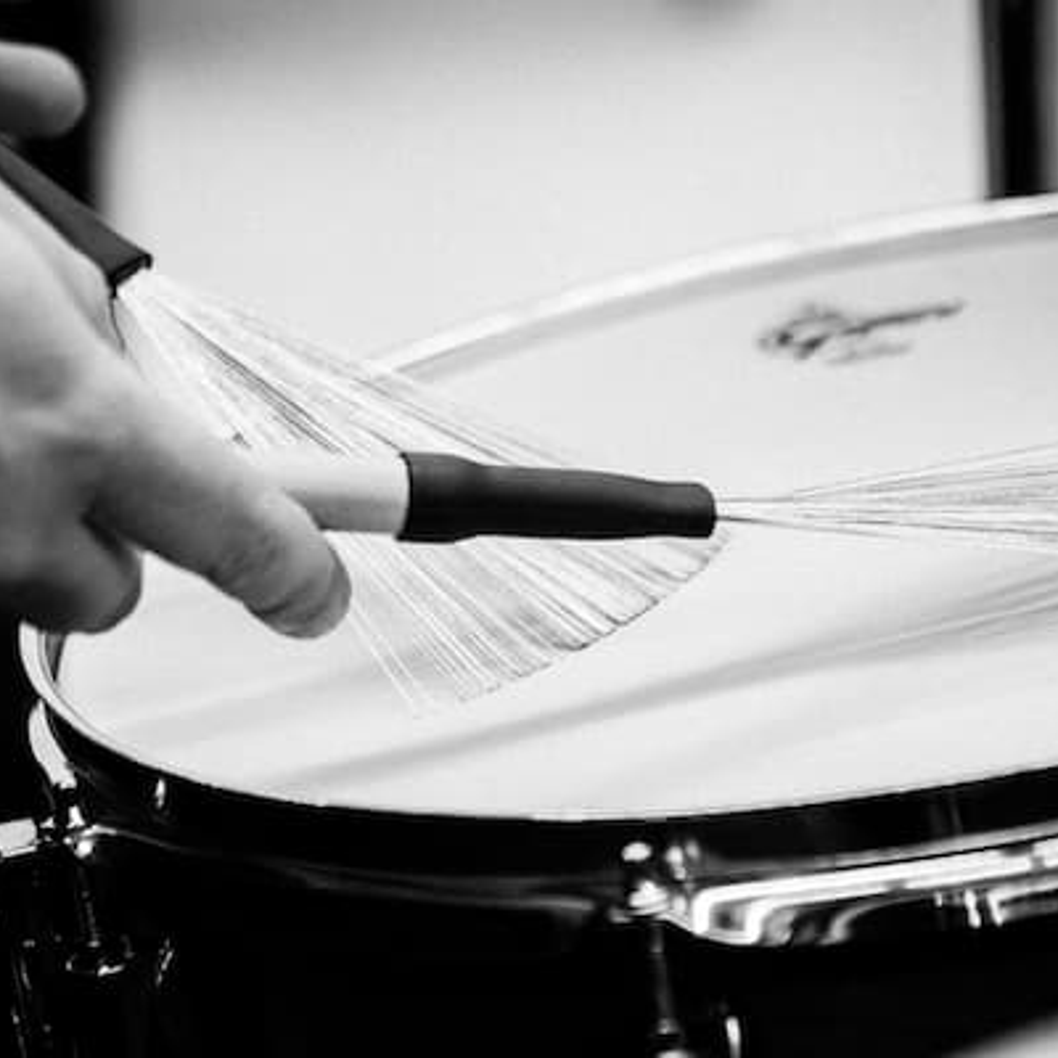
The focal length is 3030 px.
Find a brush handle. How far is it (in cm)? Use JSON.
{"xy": [485, 501], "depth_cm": 55.3}
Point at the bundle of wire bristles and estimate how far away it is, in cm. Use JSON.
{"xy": [392, 580], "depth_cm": 61.1}
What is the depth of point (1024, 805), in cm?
51.6
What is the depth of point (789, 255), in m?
0.84
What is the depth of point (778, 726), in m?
0.57
